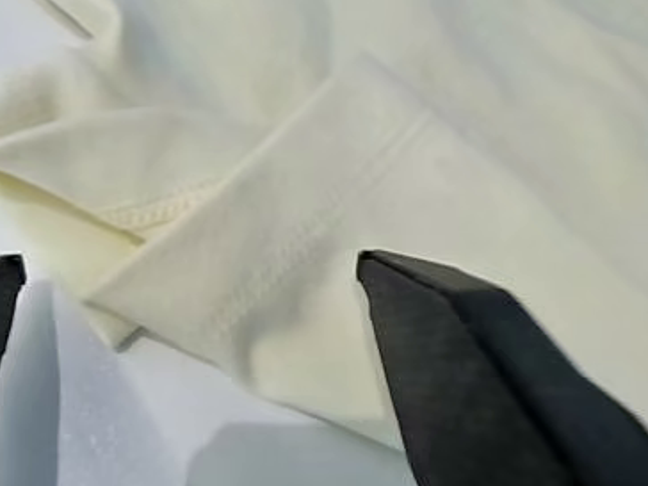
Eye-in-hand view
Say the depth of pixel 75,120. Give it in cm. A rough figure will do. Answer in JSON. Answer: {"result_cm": 11}
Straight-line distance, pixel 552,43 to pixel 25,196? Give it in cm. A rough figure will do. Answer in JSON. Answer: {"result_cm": 18}
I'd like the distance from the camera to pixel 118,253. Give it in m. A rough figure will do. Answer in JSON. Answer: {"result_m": 0.10}
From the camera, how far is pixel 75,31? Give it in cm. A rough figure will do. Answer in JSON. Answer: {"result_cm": 14}
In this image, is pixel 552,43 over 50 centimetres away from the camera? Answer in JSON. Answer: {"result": false}
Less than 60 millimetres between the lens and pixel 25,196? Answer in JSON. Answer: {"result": false}
